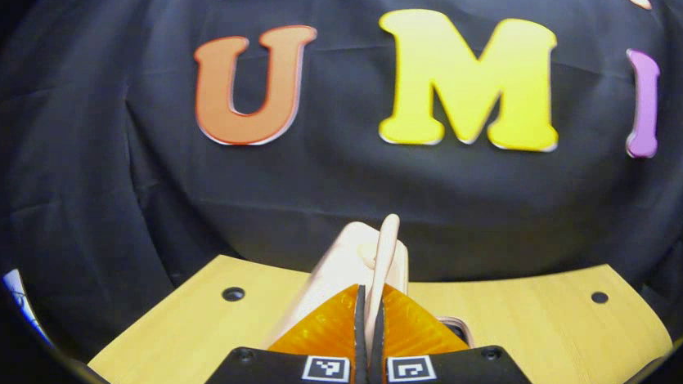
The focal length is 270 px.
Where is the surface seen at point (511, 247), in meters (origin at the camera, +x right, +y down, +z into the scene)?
(0.323, 0.129, 0.414)

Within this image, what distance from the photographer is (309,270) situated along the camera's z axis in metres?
0.549

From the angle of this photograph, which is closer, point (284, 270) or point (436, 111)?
point (436, 111)

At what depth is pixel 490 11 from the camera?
0.961 feet

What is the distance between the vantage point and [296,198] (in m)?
0.496

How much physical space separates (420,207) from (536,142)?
247 millimetres

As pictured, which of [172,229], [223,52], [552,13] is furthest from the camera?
[172,229]

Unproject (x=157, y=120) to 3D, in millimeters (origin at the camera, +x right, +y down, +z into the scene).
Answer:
(-474, -189, 510)

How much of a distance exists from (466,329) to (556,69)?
52.7 centimetres

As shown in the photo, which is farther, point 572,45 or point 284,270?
point 284,270

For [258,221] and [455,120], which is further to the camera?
[258,221]

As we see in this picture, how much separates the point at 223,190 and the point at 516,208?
1.956 feet

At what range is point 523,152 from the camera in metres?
0.356

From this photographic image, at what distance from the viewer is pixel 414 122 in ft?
1.297

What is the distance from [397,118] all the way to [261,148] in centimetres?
26.6

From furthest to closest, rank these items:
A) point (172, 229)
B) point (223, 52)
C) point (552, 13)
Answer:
point (172, 229), point (223, 52), point (552, 13)

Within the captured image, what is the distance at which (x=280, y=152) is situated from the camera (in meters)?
0.476

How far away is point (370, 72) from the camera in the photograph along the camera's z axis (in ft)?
1.281

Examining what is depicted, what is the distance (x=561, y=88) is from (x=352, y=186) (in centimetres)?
44.0

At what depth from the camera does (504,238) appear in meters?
0.412

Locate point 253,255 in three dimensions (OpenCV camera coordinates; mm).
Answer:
(-210, 171, 577)

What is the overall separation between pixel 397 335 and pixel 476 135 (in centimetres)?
38.5

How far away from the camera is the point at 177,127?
1.681ft
